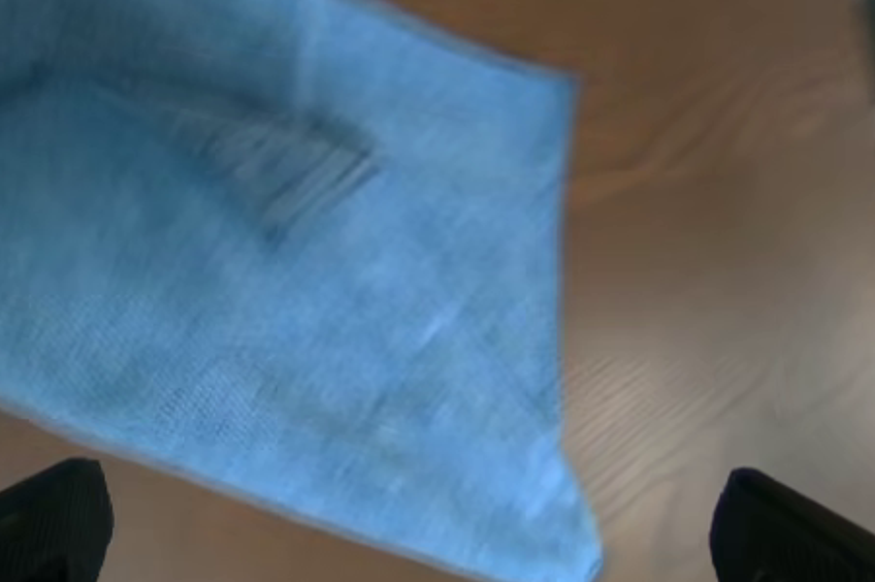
Straight-line range from the fingertips to the cloth near (171,187): 14 cm.
